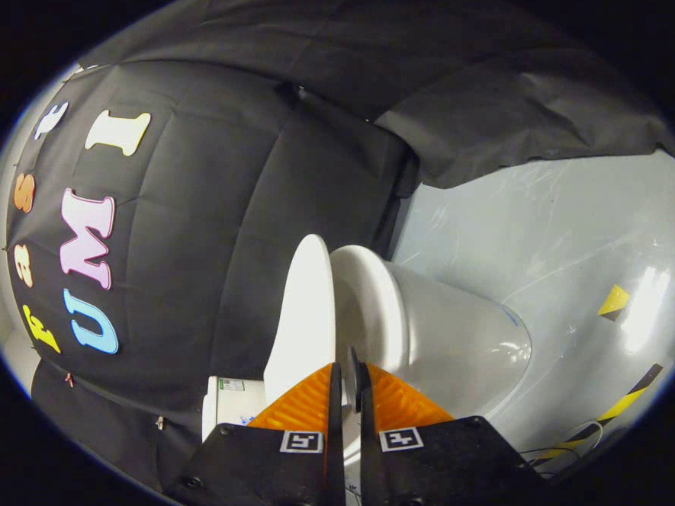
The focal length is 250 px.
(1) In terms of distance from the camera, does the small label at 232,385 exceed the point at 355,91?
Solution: no
